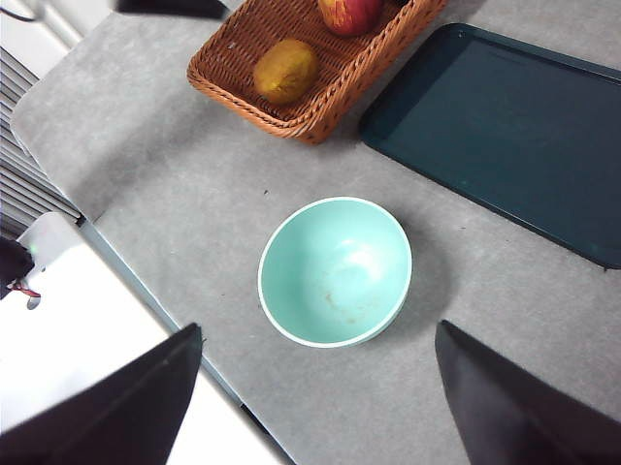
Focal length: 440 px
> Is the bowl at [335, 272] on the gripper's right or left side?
right
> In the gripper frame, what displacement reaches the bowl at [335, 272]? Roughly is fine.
right 1cm; down 10cm; forward 24cm
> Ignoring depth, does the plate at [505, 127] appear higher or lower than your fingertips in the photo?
higher
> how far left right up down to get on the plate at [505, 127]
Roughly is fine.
right 16cm; up 2cm
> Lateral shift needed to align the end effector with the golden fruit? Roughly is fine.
left 3cm
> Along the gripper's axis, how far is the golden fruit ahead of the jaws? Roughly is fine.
37cm
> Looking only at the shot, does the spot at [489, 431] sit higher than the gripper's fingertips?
no
